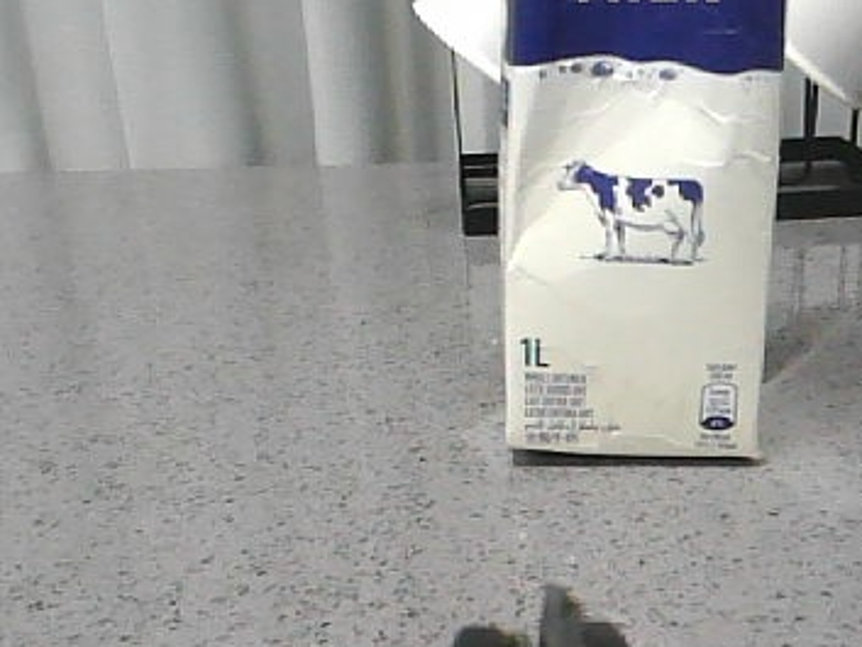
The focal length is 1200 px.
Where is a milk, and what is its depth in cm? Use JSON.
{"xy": [643, 42], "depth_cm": 30.1}
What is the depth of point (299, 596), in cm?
29.2
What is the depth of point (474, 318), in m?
0.48
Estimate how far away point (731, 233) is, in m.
0.32
